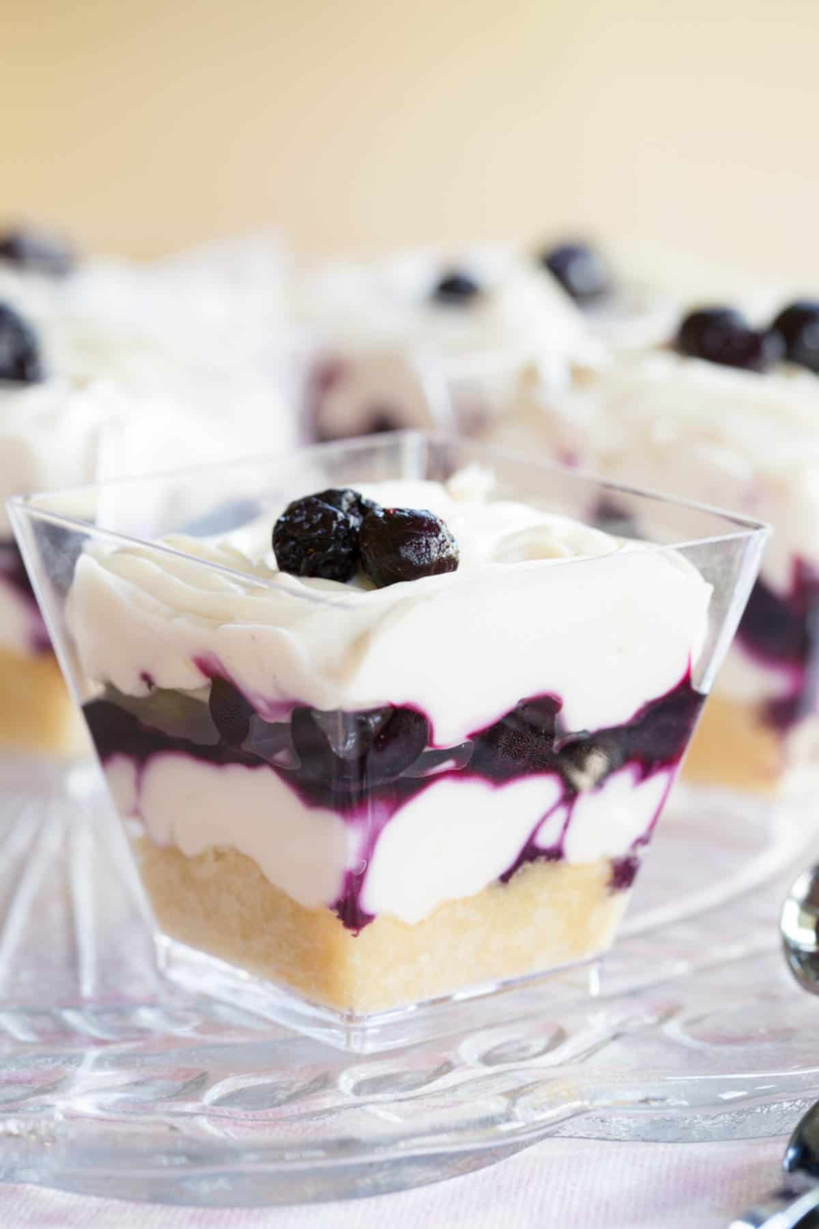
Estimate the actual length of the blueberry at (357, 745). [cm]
About 1.3 centimeters

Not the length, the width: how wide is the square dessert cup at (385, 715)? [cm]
About 6.2 centimeters

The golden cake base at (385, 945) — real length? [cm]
About 4.8 centimeters

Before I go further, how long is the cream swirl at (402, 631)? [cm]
About 6.4 centimeters

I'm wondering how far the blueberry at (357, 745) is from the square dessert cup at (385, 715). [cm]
About 0.4 centimeters

